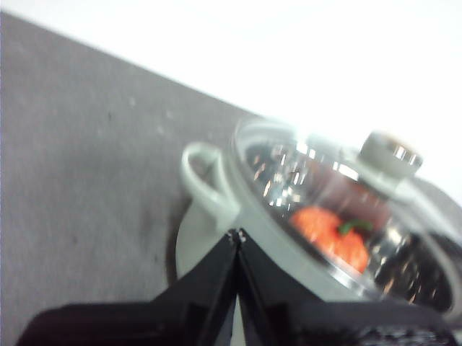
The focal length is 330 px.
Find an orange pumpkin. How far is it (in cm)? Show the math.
Location: (329, 232)
Edge pixels: (299, 210), (367, 263)
Apparent span = sqrt((367 - 299)^2 + (263 - 210)^2) = 86 px
Actual span: about 7.9 cm
Depth = focal length * actual span / apparent span = 330 * 7.9 / 86 = 30.3 cm
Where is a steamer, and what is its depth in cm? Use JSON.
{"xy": [239, 210], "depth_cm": 22.0}
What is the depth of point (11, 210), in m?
0.282
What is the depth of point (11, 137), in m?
0.355
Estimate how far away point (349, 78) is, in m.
0.828
